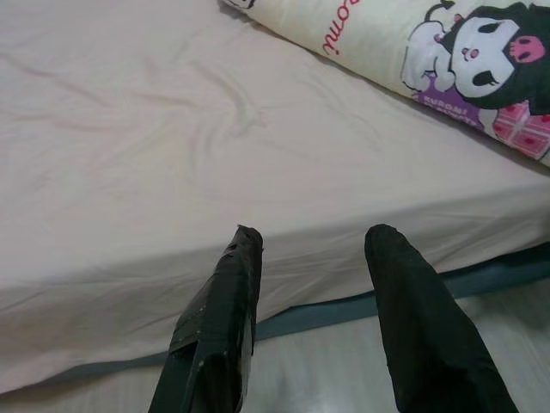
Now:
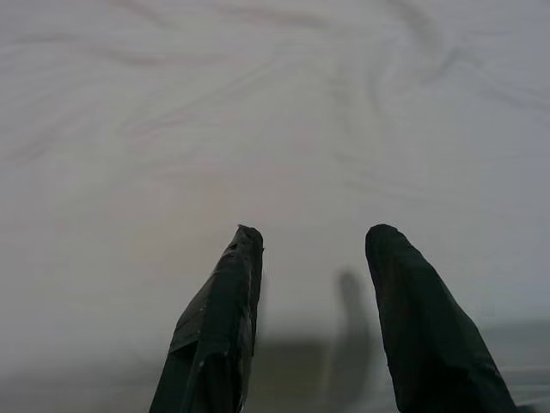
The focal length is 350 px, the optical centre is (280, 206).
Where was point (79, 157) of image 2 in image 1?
[77, 185]
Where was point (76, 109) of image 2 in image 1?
[73, 161]
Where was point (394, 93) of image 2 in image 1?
[218, 146]
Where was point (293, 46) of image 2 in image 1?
[178, 121]
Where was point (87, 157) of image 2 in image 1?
[81, 185]
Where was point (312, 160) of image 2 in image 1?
[178, 180]
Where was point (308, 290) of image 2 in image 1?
[171, 229]
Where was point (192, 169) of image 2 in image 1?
[128, 187]
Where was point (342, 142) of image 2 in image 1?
[192, 171]
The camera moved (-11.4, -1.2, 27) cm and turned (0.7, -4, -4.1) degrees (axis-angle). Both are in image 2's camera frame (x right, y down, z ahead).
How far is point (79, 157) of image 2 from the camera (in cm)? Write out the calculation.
Match in image 1: (77, 185)
Lens distortion: small
Without the rotation = (77, 185) rotated by (-0.7, 4, 4.1) degrees = (110, 177)
Parallax in x = 110 - 79 = 31 px
Pixels from centre = 110 - 280 = -170 px
Depth = (focal length * move right - pixels from centre * move ahead) / parallax = (350 * (-11.4) - (-170) * 27) / 31 = (-3990 - (-4590)) / 31 = 600 / 31 = 19.4 cm
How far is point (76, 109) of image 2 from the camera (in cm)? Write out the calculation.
Match in image 1: (73, 161)
Lens distortion: small
Without the rotation = (73, 161) rotated by (-0.7, 4, 4.1) degrees = (108, 154)
Parallax in y = 154 - 109 = 45 px
Pixels from centre = 154 - 206 = -52 px
Depth = (focal length * move down - pixels from centre * move ahead) / parallax = (350 * (-1.2) - (-52) * 27) / 45 = (-420 - (-1404)) / 45 = 984 / 45 = 21.9 cm
